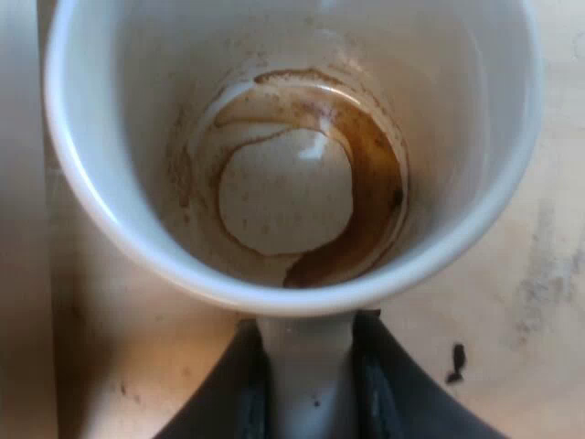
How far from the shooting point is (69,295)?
180 millimetres

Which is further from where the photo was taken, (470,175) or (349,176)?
(349,176)

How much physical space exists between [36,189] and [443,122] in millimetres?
122

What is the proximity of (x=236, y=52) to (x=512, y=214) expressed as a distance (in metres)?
0.107

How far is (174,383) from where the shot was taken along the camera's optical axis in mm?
178

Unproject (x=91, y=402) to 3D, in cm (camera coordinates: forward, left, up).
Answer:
(17.6, 6.5, -5.4)

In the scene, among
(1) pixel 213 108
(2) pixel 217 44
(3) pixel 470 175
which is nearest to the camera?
(3) pixel 470 175

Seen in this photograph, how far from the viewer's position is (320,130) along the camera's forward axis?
0.564ft

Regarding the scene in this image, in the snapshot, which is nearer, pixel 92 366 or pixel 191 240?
pixel 191 240

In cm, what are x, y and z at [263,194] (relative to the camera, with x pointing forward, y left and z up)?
(17.4, 1.2, 1.1)

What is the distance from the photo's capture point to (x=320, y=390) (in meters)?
0.097

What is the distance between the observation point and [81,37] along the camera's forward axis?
0.099 meters

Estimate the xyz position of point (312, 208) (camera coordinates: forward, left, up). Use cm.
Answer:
(17.4, -0.4, 0.6)

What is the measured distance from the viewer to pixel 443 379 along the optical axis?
0.182 metres

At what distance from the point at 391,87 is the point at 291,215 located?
0.050m

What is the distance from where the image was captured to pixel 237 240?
0.171 meters

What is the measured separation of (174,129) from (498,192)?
87 mm

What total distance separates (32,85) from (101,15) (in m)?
0.087

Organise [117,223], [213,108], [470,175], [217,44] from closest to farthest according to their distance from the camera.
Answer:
[117,223] < [470,175] < [217,44] < [213,108]

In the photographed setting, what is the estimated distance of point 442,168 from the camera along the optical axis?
0.132 m

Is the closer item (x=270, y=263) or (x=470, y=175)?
(x=470, y=175)

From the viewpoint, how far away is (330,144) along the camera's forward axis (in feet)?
0.579
